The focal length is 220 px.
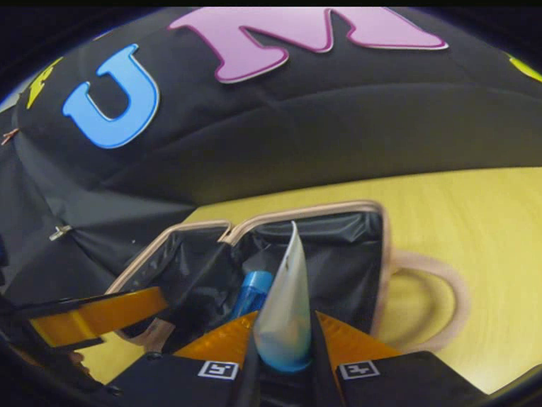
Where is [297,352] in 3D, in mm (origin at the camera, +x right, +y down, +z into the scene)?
(13, 83, 82)

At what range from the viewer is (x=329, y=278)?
0.782 ft

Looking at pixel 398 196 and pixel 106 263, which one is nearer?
pixel 398 196

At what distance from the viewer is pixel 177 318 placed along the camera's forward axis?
0.23 m

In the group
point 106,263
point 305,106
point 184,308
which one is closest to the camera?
point 184,308

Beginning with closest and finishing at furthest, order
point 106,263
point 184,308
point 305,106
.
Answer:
point 184,308, point 305,106, point 106,263

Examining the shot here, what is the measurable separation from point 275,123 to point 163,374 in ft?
1.28

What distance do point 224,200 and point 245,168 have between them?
15.6 cm

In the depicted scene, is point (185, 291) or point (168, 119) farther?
point (168, 119)

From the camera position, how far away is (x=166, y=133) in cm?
40.1

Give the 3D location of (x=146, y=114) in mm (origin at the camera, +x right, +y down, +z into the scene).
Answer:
(-267, -236, 352)

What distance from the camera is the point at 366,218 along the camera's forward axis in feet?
0.80

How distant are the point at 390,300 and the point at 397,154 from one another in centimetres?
29.2

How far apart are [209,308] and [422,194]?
0.40 m

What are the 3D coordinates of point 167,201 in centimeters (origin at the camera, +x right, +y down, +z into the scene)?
(-32.4, -2.2, 61.7)

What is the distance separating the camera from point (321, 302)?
21.2 centimetres

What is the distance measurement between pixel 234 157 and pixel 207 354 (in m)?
0.42

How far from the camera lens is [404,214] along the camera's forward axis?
27.7 cm

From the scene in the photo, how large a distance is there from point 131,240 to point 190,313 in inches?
22.65

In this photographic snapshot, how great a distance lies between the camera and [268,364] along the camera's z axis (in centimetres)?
7.7

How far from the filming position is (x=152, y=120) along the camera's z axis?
1.204ft

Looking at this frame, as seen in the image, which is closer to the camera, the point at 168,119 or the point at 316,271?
the point at 316,271

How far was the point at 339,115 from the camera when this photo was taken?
12.29 inches
